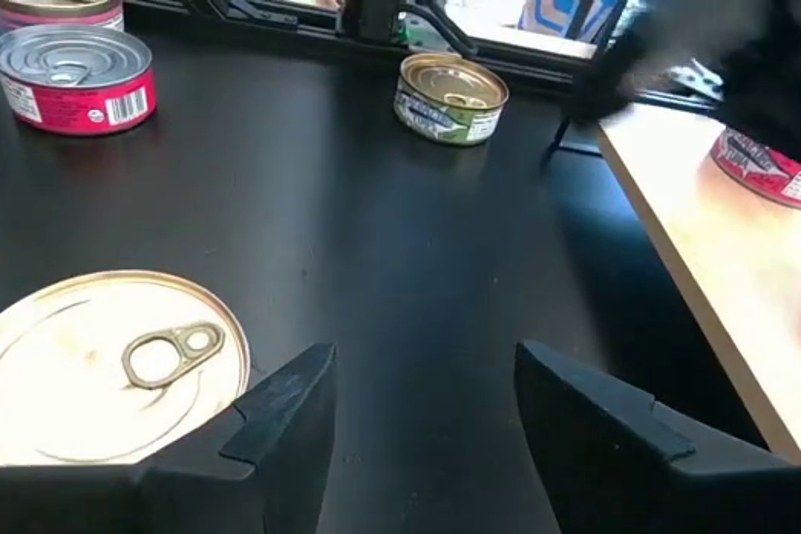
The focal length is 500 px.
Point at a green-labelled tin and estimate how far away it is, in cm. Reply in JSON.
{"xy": [449, 98], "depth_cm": 37.2}
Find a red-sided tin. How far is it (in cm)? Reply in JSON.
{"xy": [75, 68], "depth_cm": 29.4}
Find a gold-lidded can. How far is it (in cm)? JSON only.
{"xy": [106, 364], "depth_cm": 15.6}
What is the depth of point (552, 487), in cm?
8.8
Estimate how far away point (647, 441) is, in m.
0.06
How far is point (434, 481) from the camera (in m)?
0.20
